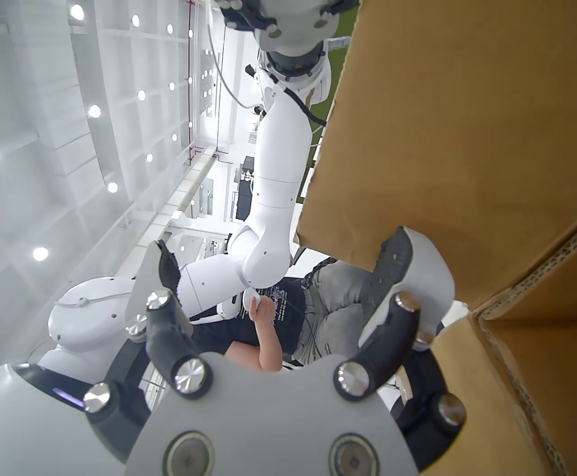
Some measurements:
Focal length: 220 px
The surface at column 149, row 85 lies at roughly 5.00m from the camera.
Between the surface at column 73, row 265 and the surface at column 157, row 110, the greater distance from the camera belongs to the surface at column 157, row 110.
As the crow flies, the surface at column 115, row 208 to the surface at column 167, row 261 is 6.48m.
